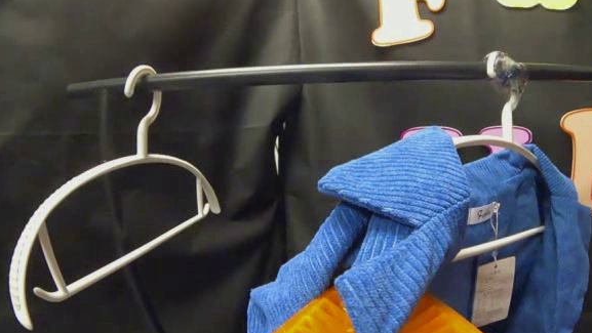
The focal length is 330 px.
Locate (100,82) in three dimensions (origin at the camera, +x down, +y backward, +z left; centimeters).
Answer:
(-8.8, -29.6, 21.5)

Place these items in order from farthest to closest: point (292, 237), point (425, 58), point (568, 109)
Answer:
point (292, 237)
point (425, 58)
point (568, 109)

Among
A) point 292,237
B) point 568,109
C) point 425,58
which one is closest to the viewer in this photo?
point 568,109

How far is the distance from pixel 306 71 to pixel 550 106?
0.645m

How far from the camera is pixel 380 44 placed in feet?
2.528

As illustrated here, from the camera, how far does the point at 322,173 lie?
0.887m

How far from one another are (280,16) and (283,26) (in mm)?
38

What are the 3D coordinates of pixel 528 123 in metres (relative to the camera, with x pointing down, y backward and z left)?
(-0.098, -0.601, -0.523)

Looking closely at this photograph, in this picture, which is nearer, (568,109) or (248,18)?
(568,109)

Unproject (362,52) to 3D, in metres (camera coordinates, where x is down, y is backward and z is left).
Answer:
(-0.339, -0.800, -0.168)

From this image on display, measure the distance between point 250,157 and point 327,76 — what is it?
0.631 metres

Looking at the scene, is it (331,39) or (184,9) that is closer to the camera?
(184,9)

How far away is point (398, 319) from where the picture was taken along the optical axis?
0.325ft

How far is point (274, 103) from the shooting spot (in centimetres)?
86.8

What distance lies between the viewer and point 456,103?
693mm

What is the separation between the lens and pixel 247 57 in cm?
81.0

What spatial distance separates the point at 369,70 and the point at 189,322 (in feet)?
2.320

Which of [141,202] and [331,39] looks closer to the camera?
[141,202]

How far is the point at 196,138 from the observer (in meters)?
0.735

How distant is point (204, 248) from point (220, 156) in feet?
0.829

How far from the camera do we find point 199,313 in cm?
67.3

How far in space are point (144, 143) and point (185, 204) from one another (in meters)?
0.431

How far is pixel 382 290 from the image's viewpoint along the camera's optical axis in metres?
0.110
